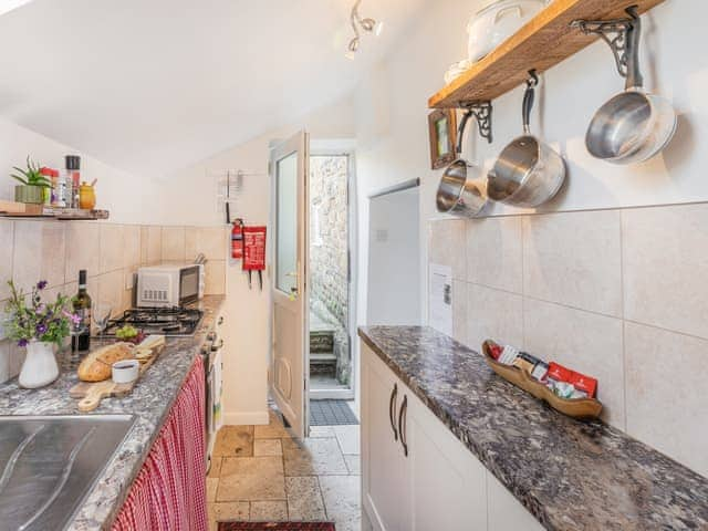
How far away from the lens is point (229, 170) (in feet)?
9.91

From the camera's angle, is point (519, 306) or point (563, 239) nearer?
point (563, 239)

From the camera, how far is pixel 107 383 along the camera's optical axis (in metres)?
1.25

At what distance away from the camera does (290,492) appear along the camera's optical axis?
87.6 inches

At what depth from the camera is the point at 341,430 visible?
9.84ft

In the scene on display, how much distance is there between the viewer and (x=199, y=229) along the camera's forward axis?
301 cm

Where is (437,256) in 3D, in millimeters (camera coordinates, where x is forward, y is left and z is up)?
(1926, -396, 45)

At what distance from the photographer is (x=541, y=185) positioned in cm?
112

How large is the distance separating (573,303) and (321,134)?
105 inches

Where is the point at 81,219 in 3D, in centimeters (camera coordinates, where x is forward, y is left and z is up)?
(159, 107, 18)

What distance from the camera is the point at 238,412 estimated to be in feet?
10.1

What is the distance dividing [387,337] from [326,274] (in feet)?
6.36

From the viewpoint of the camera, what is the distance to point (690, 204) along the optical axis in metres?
0.79

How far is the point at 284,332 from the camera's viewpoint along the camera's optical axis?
9.75 feet

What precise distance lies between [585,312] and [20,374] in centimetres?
164

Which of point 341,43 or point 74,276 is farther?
point 341,43

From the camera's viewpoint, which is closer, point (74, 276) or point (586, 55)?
point (586, 55)

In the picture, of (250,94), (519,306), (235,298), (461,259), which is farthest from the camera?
(235,298)

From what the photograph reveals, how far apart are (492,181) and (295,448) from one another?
2.21 m

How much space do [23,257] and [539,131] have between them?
1.72 m

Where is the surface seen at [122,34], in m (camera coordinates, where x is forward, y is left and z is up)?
(1.16, 0.66, 0.66)

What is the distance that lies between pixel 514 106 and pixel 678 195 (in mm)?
720

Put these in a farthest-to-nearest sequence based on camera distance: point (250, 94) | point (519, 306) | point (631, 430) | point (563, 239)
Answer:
point (250, 94)
point (519, 306)
point (563, 239)
point (631, 430)
